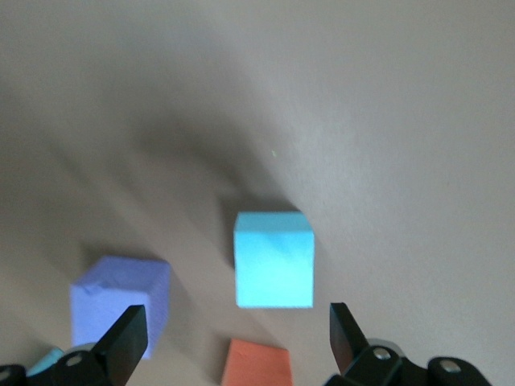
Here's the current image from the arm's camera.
[request] If a laser dot intended for the light blue block near x=274, y=241 fell on the purple block near x=118, y=283, would the dot be off to the left or right of where it should be?
Options: left | right
[reply] left
[request] Which border of the image, left or right, is nearer to the purple block near x=118, y=283?
Options: left | right
[reply] left
[request] For a loop over y counting down from height-1 in top-left-origin pixel coordinates, which is reached first, the red block near x=253, y=365 or the purple block near x=118, y=283?
Options: the purple block | the red block
[reply] the red block
